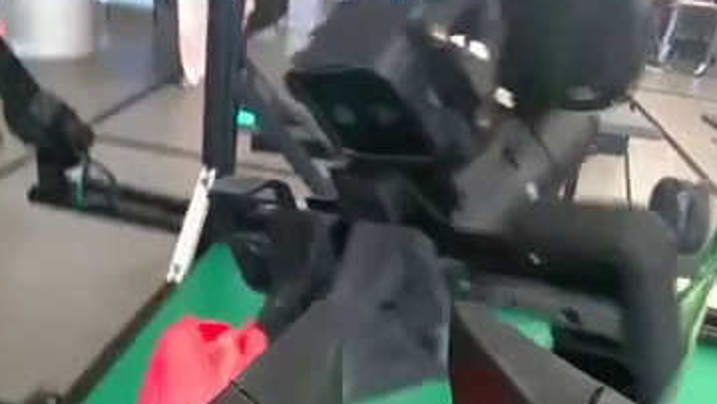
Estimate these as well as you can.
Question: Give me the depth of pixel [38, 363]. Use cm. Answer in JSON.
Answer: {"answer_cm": 179.5}

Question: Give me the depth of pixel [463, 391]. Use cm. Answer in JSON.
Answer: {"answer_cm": 9.5}

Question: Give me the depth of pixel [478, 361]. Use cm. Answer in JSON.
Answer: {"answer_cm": 8.7}

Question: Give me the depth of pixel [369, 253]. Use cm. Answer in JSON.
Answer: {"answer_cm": 21.9}

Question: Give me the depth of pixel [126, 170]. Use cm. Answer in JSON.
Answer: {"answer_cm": 308.3}

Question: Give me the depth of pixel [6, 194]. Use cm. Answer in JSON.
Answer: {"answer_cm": 270.2}

